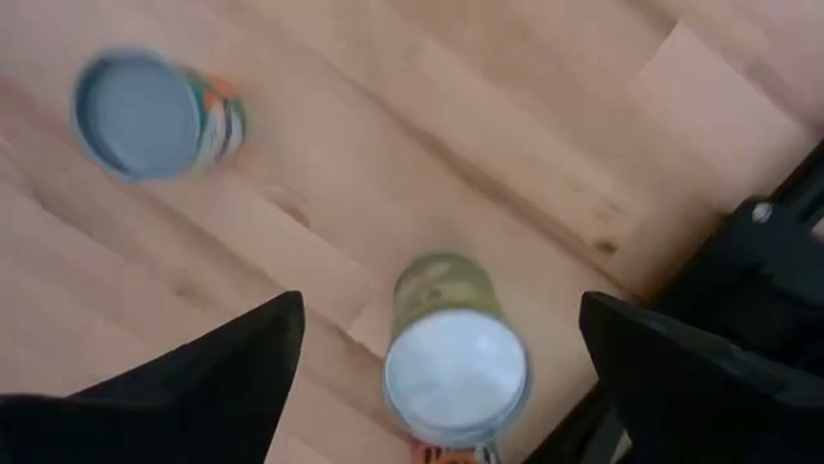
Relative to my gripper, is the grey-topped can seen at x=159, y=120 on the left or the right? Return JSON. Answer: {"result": "left"}
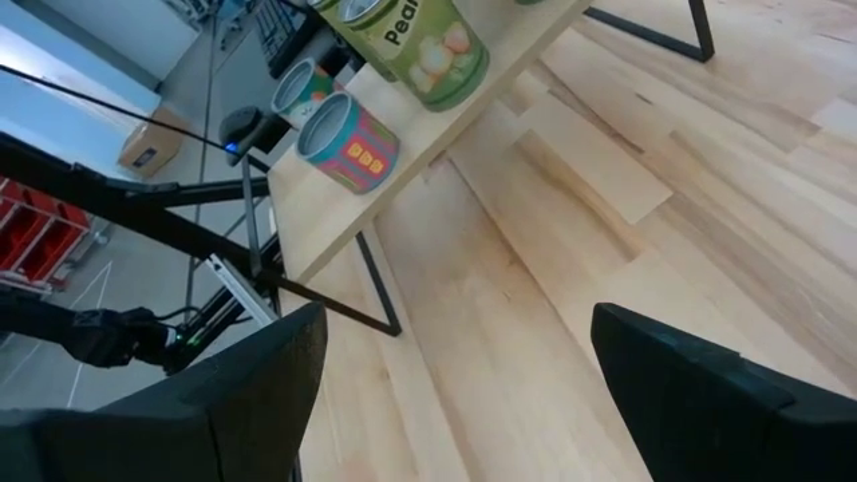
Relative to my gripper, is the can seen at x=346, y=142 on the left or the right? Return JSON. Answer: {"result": "left"}
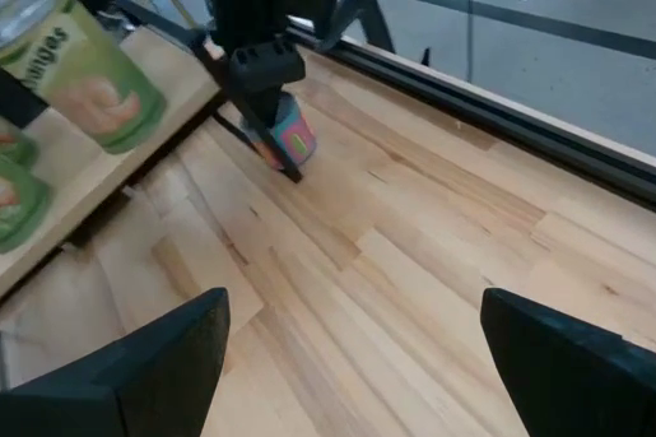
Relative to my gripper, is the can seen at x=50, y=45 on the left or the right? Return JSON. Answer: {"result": "left"}
